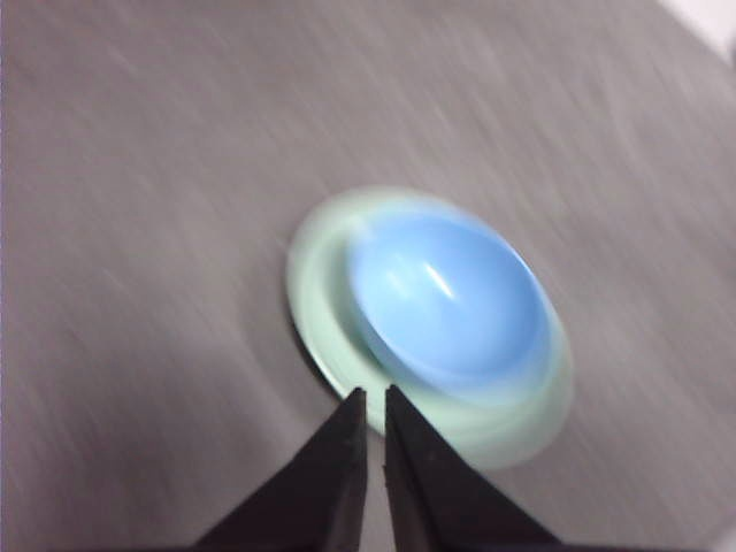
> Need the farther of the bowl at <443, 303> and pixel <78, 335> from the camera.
the bowl at <443, 303>
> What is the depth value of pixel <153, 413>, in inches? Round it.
12in
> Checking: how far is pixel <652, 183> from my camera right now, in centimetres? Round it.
62cm
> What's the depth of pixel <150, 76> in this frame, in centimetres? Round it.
47cm
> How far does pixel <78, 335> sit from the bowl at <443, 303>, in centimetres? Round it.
25cm
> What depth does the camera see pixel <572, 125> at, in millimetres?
646mm
